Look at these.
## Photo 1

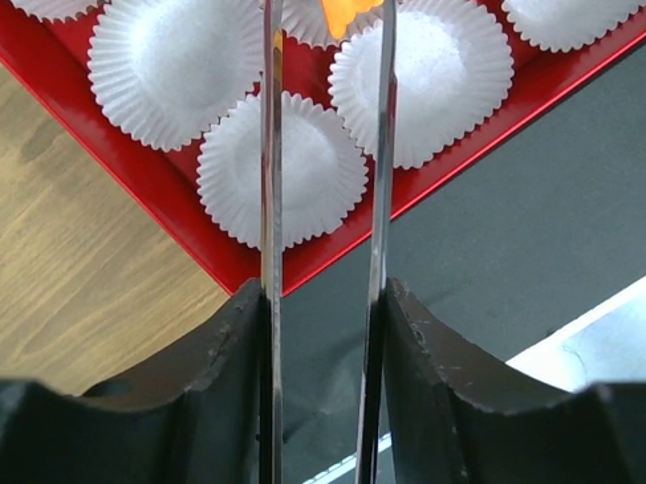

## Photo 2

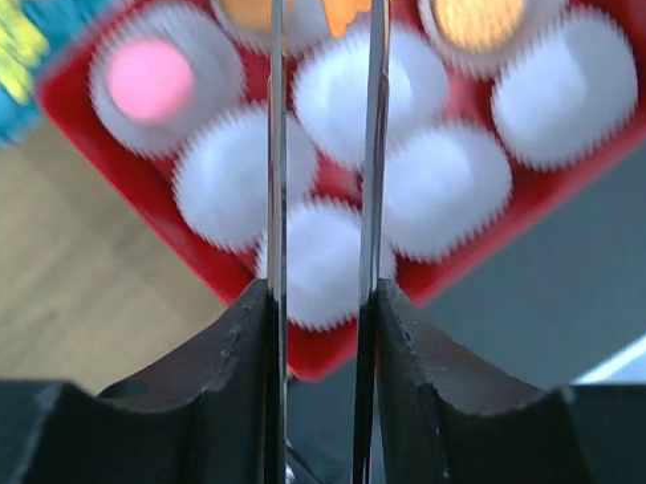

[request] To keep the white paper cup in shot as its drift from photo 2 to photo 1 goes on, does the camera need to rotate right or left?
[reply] Left.
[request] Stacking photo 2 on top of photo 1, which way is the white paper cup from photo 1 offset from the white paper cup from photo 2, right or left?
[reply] Left.
